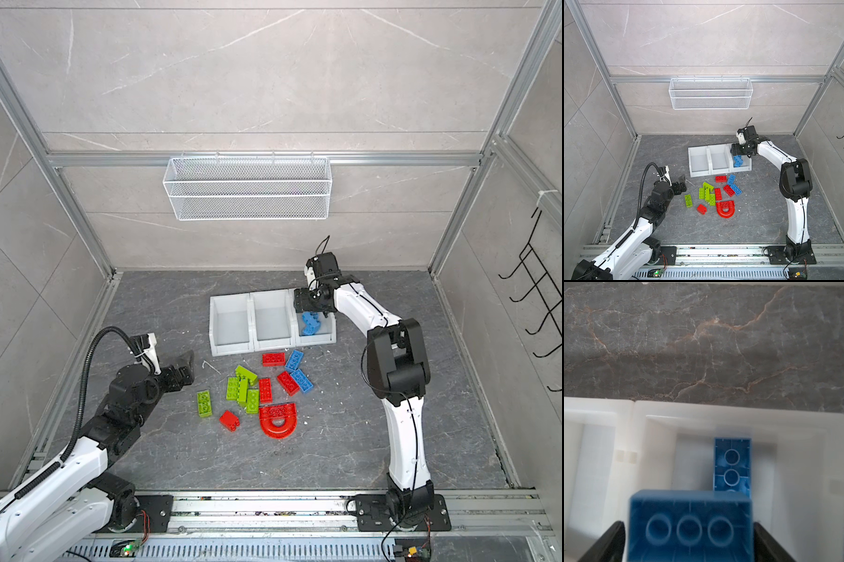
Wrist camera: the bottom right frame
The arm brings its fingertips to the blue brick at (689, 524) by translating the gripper 0 centimeters right, 2 centimeters up and 1 centimeter back.
